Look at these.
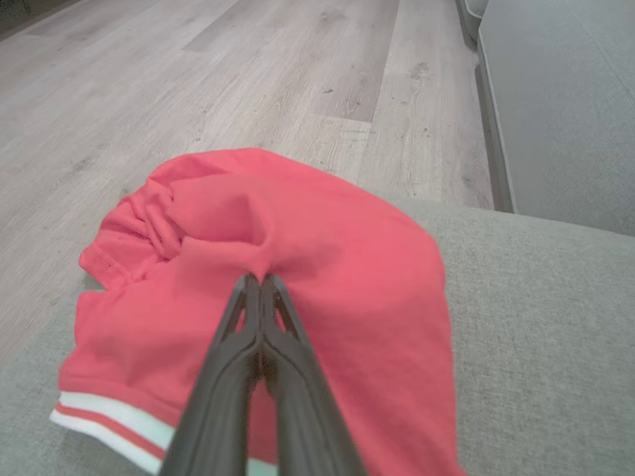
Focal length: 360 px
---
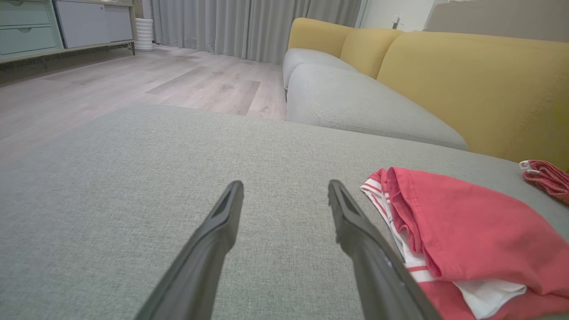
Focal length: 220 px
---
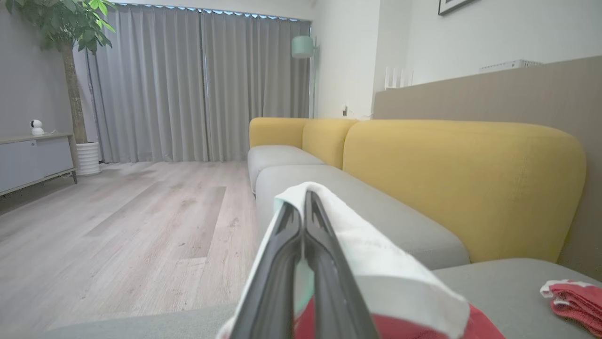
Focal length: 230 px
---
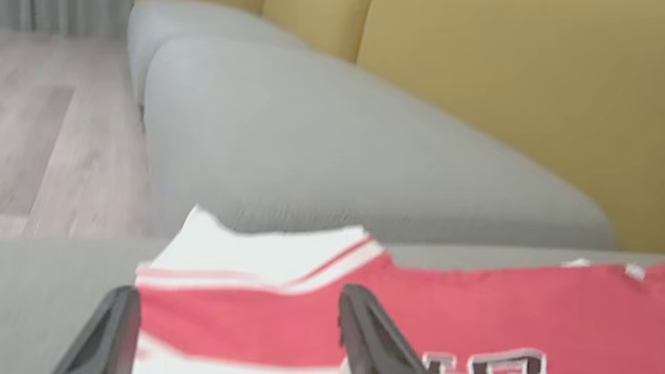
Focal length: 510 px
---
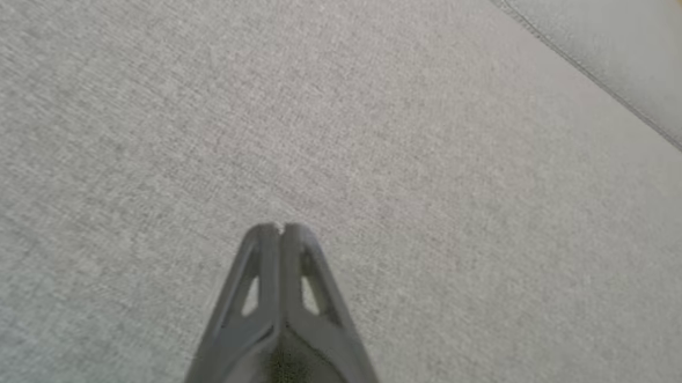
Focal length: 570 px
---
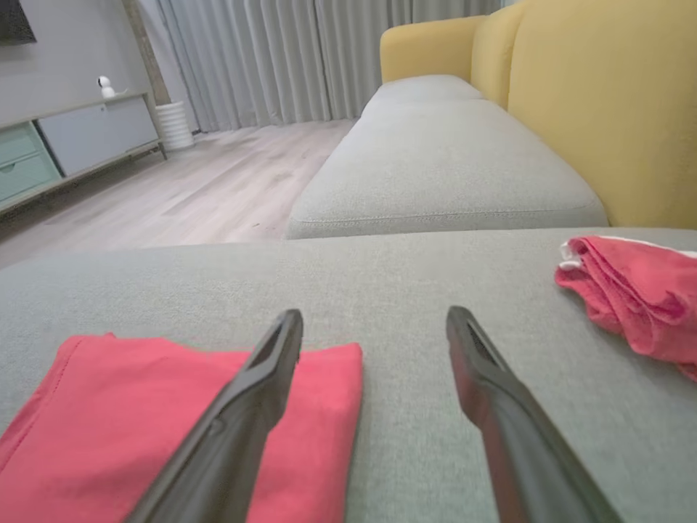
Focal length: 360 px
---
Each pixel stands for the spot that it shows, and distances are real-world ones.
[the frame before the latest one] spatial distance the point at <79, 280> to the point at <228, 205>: 4.8 cm.
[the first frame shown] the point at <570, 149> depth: 54.7 cm.
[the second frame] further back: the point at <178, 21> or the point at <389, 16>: The point at <178, 21>.
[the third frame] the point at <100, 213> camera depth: 155.8 cm.
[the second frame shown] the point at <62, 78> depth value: 145.9 cm.
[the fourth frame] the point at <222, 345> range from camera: 23.1 cm.
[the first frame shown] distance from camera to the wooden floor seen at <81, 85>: 107.5 cm.
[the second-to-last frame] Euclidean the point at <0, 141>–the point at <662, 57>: 76.2 cm.
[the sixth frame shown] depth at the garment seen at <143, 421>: 18.8 cm.
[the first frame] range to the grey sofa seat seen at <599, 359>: 18.8 cm.
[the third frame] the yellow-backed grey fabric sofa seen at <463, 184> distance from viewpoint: 72.0 cm.
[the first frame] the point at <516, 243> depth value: 24.8 cm.
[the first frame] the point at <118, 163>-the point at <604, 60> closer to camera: The point at <604, 60>.
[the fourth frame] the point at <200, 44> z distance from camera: 126.4 cm.
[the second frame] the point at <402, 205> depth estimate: 22.6 cm.
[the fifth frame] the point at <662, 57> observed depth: 71.5 cm.
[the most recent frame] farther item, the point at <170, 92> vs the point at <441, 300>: The point at <170, 92>.
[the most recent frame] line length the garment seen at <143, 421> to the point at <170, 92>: 391.8 cm.
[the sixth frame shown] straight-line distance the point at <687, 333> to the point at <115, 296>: 48.3 cm.
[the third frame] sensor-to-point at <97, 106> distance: 299.3 cm.
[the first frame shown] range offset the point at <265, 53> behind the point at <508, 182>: 56.2 cm.
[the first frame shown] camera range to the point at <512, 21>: 92.7 cm.
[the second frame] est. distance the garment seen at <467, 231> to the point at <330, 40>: 279.7 cm.
